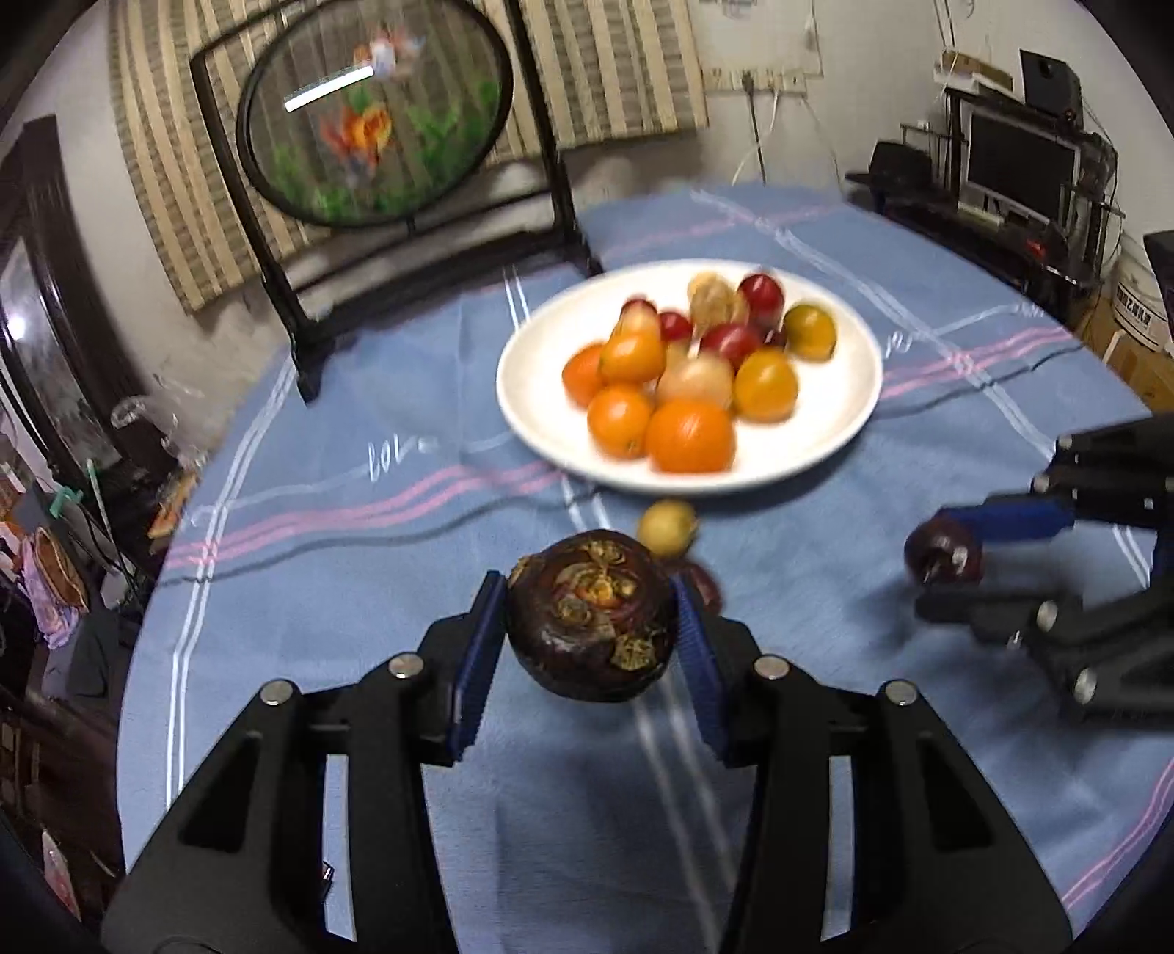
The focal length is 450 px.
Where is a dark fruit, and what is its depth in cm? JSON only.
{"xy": [593, 607], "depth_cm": 10.2}
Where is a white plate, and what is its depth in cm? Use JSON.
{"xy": [837, 392], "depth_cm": 25.3}
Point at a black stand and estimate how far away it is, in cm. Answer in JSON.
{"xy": [312, 339], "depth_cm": 44.7}
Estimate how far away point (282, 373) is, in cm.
46.7
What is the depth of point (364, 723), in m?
0.06
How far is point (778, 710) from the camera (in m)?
0.07
